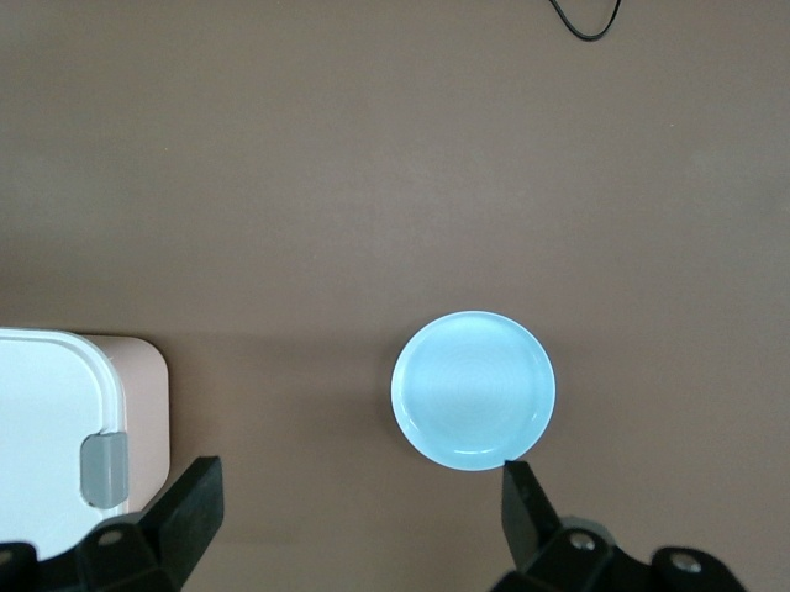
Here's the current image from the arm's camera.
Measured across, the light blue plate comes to 7.3 in.
